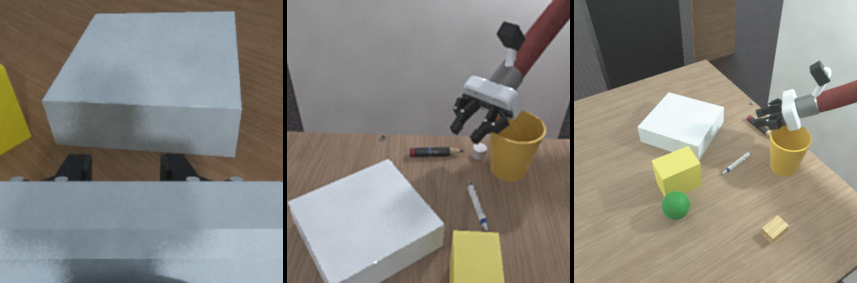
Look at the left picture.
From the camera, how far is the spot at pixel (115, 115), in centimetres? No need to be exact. 27 cm.
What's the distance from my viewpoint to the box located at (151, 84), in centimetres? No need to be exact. 27 cm.
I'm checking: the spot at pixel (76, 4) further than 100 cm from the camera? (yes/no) No.
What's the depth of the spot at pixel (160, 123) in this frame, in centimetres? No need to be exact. 27 cm.
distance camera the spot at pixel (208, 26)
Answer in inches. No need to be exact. 13 in.
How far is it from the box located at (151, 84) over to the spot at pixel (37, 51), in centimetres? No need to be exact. 23 cm.
